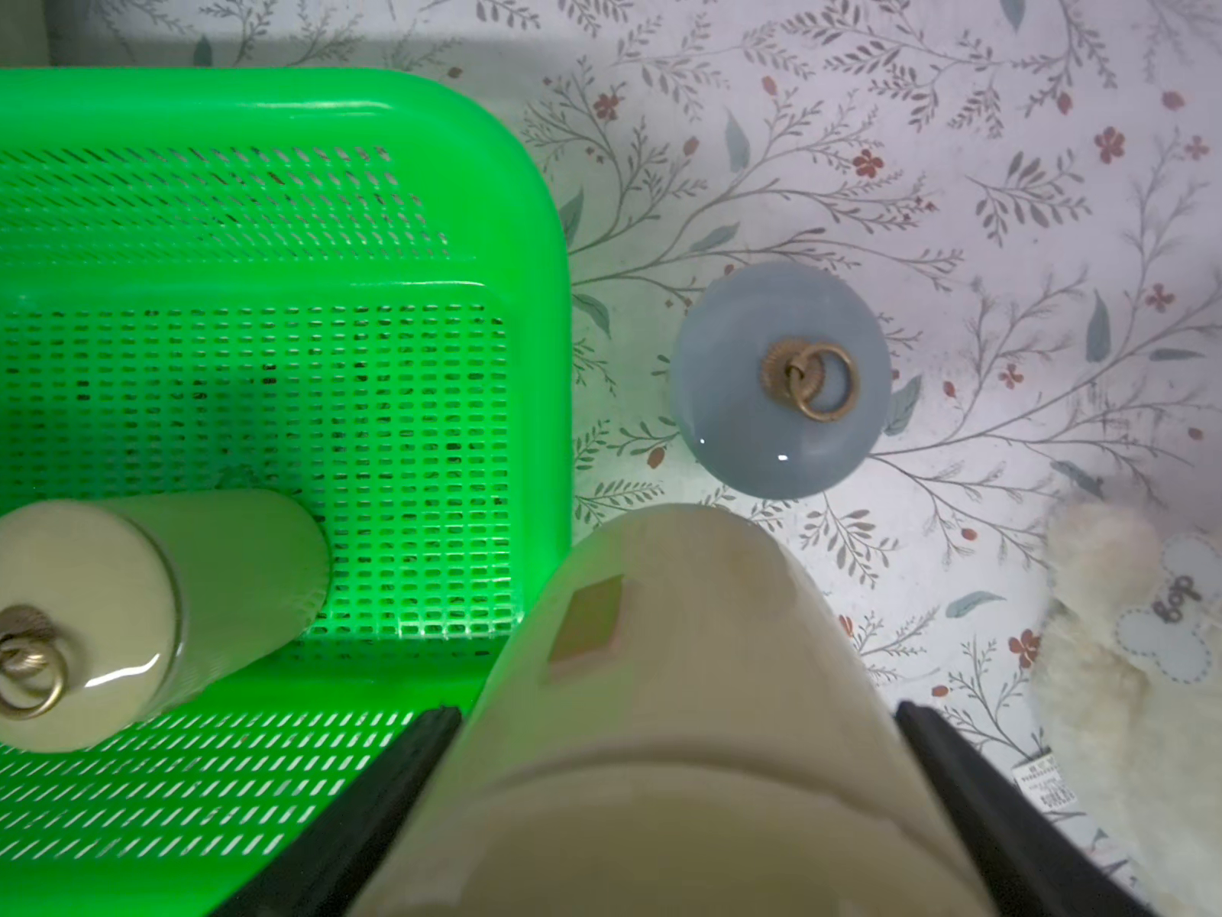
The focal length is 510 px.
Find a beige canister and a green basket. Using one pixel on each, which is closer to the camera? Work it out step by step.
Beige canister: at (114, 603), depth ≈ 17.0 cm
Green basket: at (257, 262), depth ≈ 25.2 cm
Comparison: 17.0 < 25.2
Closer to the camera: beige canister
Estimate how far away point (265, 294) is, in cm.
26.4
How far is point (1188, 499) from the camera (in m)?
0.270
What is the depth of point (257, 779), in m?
0.209
